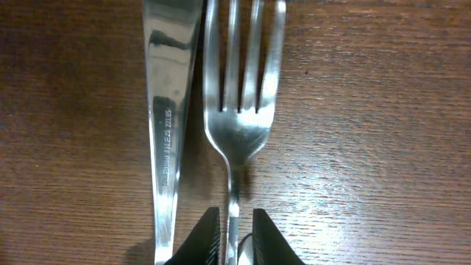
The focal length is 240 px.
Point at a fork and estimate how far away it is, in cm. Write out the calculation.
Position in the image: (238, 126)
Endpoints: (205, 129), (269, 133)
Apparent size = √((269 - 205)² + (133 - 129)²) = 64 px
Real size ≈ 2.4 cm
Depth = focal length · real size / apparent size = 240 · 2.4 / 64 = 9.0 cm
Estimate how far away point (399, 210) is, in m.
0.11
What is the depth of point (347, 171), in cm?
10.0
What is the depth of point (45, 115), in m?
0.09
